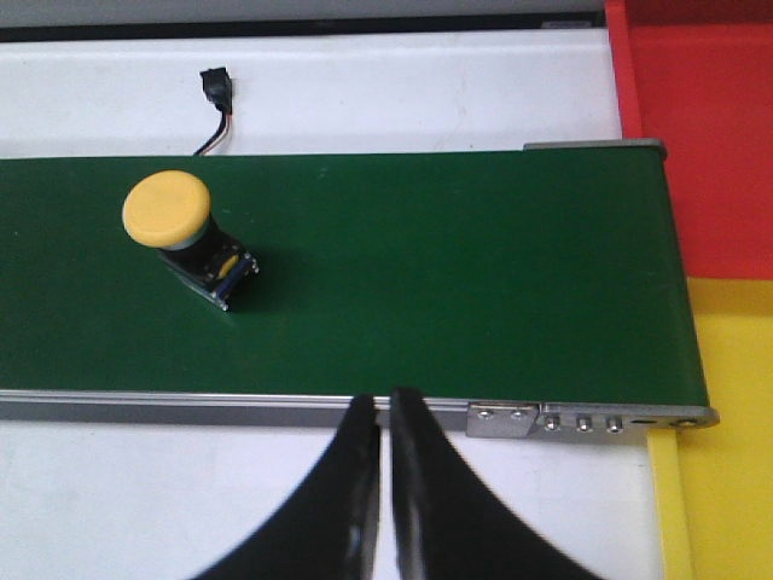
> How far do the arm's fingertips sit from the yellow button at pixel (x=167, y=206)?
approx. 17.3 cm
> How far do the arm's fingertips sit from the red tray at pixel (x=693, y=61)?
approx. 44.5 cm
